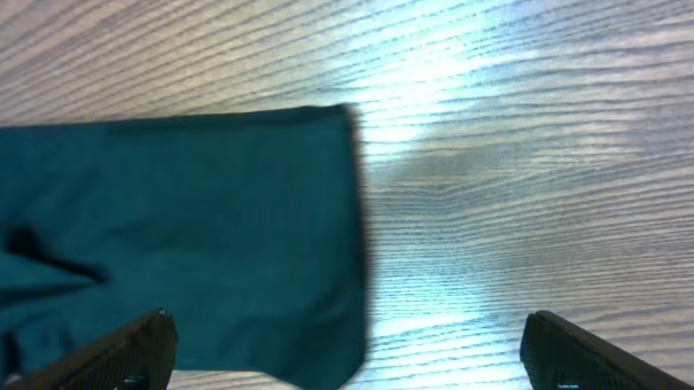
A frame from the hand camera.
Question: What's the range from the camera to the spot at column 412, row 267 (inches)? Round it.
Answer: Roughly 10 in from the viewpoint.

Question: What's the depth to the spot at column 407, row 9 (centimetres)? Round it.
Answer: It's 22 cm away.

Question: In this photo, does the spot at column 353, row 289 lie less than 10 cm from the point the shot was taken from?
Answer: no

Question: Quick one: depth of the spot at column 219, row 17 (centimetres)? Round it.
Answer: Roughly 25 cm.

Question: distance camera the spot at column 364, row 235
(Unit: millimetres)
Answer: Looks like 256 mm.

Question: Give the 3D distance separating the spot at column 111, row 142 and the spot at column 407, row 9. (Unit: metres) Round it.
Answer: Close to 0.24 m.

